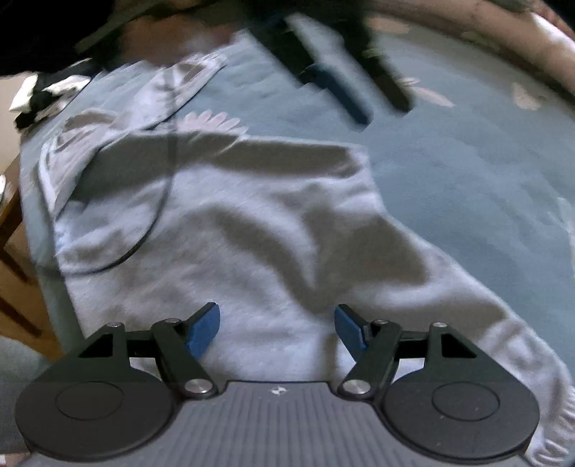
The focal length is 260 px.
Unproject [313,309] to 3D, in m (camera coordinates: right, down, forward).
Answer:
(0.024, 0.042, 0.172)

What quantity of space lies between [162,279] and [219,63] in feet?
1.26

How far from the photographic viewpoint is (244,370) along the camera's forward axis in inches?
6.17

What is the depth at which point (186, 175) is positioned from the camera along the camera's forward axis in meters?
0.25

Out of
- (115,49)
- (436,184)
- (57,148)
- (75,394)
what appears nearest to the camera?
(75,394)

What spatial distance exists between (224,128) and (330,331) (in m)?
0.25

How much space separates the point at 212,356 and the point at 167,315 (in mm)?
48

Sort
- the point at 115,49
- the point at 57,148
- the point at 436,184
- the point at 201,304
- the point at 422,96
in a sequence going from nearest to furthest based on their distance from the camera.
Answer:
the point at 115,49 → the point at 201,304 → the point at 436,184 → the point at 422,96 → the point at 57,148

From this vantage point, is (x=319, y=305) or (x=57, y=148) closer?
(x=319, y=305)

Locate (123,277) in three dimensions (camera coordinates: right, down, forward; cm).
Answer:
(-13.5, 2.7, 20.6)

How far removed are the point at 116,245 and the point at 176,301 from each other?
97 mm

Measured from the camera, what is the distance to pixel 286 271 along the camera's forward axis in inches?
7.34

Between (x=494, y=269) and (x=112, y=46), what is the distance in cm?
31.7

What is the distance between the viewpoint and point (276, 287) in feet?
0.60

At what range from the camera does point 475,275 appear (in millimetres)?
167

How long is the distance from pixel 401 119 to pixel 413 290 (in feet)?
0.69

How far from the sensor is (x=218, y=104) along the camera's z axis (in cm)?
32.3

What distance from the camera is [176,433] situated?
42 millimetres

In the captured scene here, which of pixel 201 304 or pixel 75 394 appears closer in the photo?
pixel 75 394

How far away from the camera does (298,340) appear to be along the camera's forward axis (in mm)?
162

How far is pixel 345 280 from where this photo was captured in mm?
177

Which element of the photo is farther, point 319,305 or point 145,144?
point 145,144

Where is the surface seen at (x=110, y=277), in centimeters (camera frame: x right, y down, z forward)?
(-15.2, 2.8, 20.8)
